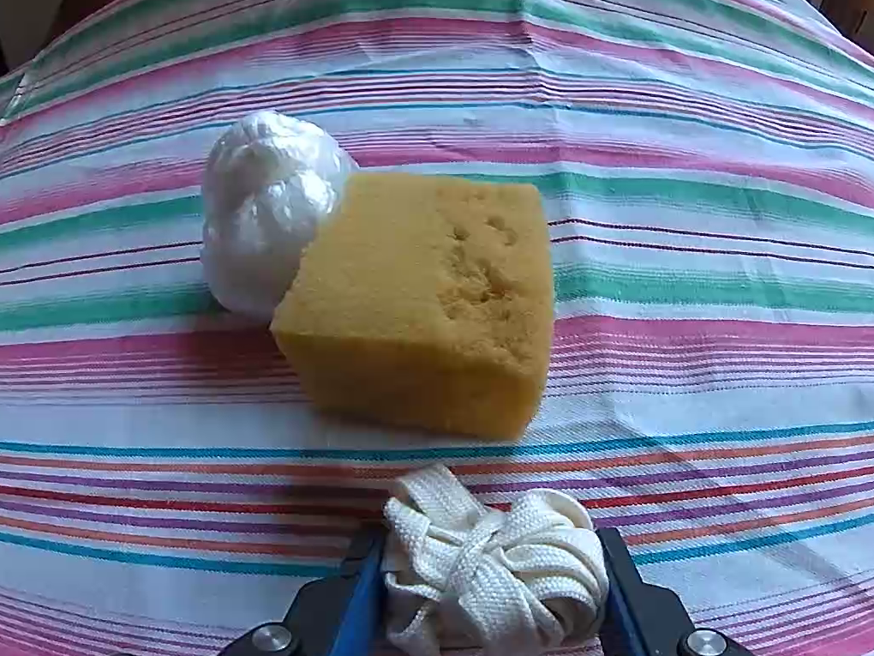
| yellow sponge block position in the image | 423,309 |
